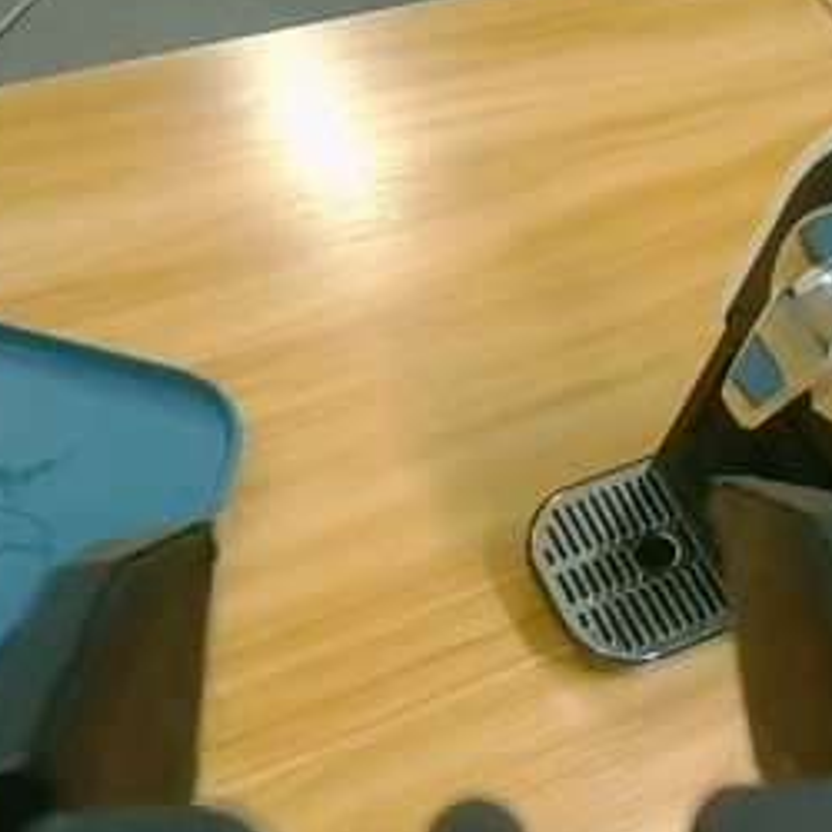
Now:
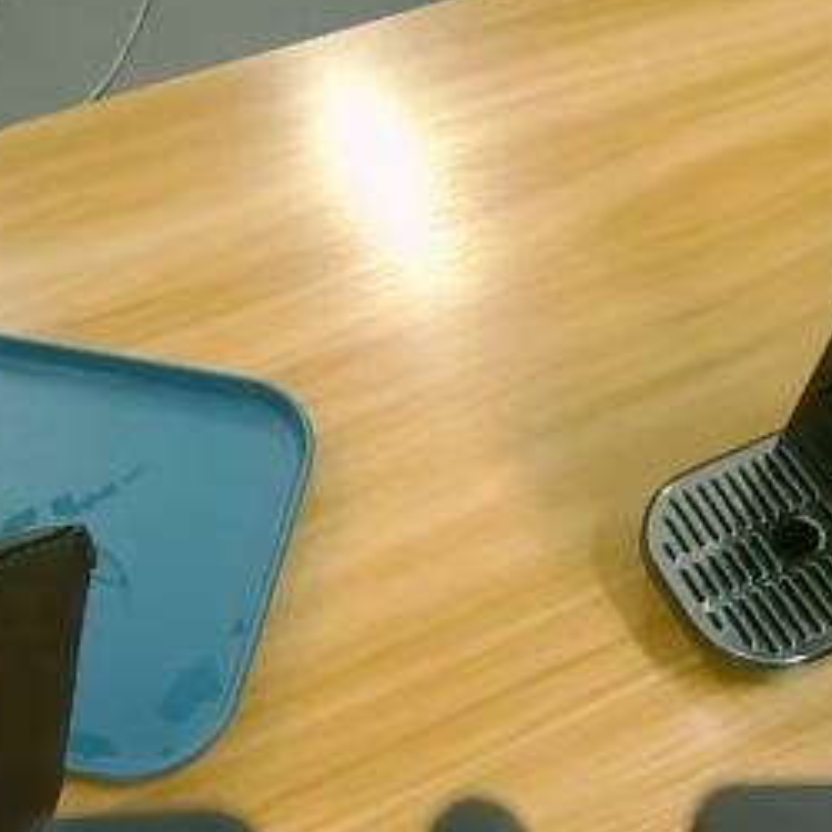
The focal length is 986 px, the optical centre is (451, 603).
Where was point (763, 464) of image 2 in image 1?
[635, 485]
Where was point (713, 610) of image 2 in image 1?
[582, 610]
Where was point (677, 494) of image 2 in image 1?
[559, 505]
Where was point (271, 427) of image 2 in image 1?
[200, 416]
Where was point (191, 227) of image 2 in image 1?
[130, 215]
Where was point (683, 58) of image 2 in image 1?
[599, 91]
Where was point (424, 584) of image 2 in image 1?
[333, 570]
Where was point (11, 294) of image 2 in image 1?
out of view
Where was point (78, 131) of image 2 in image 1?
[22, 107]
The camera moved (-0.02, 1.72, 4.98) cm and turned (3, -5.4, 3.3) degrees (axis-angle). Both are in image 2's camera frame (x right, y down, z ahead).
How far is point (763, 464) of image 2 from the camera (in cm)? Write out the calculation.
Same point in image 1: (635, 485)
Lens distortion: small
Corrected for the turn = (635, 485) rotated by (-3, 5.4, -3.3) degrees = (726, 522)
Shift in y = 522 - 464 = 58 px
Pixels from centre = 522 - 603 = -81 px
Depth = (focal length × move down - pixels from centre × move ahead) / shift = (986 × 1.72 - (-81) × 4.98) / 58 = (1695.92 - (-403.38)) / 58 = 2099.3 / 58 = 36.2 cm
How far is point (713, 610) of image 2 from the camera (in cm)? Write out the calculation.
Same point in image 1: (582, 610)
Lens distortion: small
Corrected for the turn = (582, 610) rotated by (-3, 5.4, -3.3) degrees = (680, 652)
Shift in y = 652 - 610 = 42 px
Pixels from centre = 652 - 603 = 49 px
Depth = (focal length × move down - pixels from centre × move ahead) / shift = (986 × 1.72 - 49 × 4.98) / 42 = (1695.92 - 244.02) / 42 = 1451.9 / 42 = 34.6 cm
